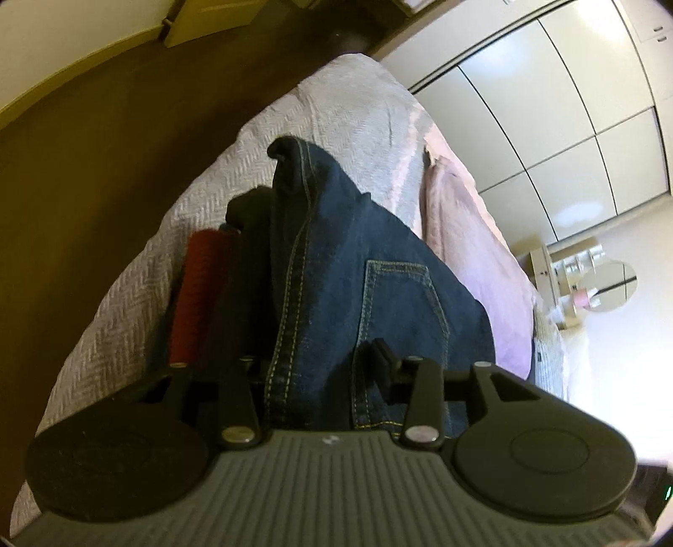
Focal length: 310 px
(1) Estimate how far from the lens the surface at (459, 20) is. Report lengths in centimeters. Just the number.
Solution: 118.4
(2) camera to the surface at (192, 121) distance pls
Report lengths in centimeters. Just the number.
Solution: 101.2
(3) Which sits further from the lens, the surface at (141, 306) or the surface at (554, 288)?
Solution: surface at (554, 288)
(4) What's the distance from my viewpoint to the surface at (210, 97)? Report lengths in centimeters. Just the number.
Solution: 109.7
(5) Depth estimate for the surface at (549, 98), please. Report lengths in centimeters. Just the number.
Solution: 137.6
